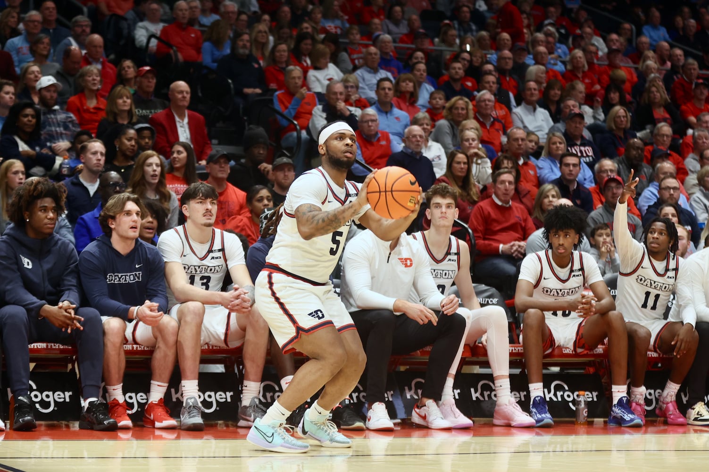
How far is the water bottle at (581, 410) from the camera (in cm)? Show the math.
Edges: (581, 390), (581, 425)
Real span ≈ 29.4 cm
Apparent span = 425 - 390 = 35 px
Focal length ≈ 860 px
Depth = focal length · real span / apparent span = 860 · 29.4 / 35 = 722.4 cm
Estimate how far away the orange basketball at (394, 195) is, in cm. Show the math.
Edges: (366, 192), (421, 192)
Real span ≈ 30.6 cm
Apparent span = 421 - 366 = 55 px
Depth = focal length · real span / apparent span = 860 · 30.6 / 55 = 478.5 cm
